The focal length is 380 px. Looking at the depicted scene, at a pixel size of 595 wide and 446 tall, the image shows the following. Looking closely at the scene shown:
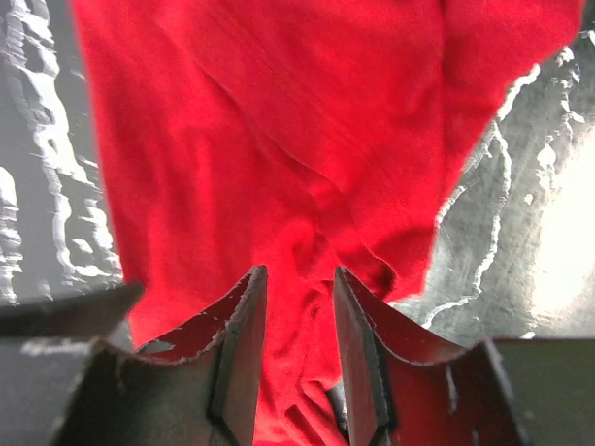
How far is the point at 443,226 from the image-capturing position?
0.193 meters

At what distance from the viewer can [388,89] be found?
170 mm

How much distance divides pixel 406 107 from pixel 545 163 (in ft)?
0.224

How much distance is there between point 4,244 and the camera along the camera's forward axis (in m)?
0.276

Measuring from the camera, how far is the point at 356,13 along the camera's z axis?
0.159 meters

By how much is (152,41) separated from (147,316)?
174 mm

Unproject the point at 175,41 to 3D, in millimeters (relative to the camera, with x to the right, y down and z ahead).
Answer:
(-58, -87, 181)

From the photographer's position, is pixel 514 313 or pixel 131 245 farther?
pixel 131 245

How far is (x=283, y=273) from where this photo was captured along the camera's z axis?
210mm

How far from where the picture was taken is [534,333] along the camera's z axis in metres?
0.206

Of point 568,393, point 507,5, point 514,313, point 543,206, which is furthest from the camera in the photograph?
point 514,313

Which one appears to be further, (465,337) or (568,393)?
(465,337)

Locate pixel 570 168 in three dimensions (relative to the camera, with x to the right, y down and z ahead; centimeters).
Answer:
(12.3, -2.5, 16.7)

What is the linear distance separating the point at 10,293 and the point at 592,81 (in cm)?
39.2

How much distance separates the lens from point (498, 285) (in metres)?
0.199

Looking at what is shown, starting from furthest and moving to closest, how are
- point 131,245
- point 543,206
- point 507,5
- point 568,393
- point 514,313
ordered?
point 131,245 → point 514,313 → point 543,206 → point 507,5 → point 568,393

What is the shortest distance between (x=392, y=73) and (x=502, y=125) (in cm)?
5.4

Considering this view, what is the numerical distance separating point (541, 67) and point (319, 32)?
9.4 cm

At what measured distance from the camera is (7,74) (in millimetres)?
215

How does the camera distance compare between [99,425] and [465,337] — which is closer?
[99,425]

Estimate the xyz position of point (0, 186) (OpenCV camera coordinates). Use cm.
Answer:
(-19.7, -2.4, 25.3)

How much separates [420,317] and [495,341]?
0.650 feet

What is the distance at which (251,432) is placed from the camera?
0.358 feet
